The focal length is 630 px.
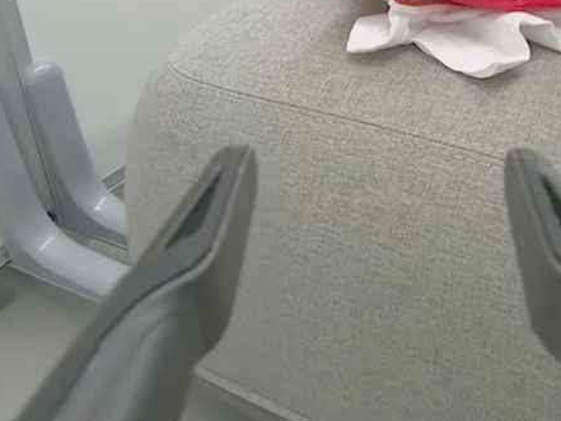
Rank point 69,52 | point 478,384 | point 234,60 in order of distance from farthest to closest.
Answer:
point 69,52 > point 234,60 > point 478,384

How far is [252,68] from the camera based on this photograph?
1.158 ft

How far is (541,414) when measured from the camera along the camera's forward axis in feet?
0.949

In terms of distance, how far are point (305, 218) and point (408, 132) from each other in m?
0.069

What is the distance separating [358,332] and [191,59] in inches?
7.42

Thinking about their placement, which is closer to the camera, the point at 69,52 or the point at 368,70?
the point at 368,70

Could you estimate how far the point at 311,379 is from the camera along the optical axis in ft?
1.237

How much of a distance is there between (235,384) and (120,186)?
13.75 inches

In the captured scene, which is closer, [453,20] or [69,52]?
[453,20]

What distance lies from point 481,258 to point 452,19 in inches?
4.94

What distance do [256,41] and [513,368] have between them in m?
0.226

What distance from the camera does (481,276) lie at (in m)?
0.278

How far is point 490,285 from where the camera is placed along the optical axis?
0.908ft

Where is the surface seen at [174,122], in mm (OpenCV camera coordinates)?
(-60, -52, 371)

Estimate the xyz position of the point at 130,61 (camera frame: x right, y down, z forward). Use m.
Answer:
(-0.161, -0.163, 0.691)

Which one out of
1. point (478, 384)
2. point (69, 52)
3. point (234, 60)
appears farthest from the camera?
point (69, 52)

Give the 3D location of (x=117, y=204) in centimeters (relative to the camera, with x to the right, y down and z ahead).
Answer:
(-16.3, -0.8, 66.8)

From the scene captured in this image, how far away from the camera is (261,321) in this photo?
14.77 inches

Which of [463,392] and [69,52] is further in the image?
[69,52]

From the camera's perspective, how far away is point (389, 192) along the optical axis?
0.974 feet

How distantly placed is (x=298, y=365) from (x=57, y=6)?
1.368 feet

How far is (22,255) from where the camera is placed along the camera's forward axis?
618 millimetres

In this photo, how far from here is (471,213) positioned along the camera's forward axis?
0.912 ft
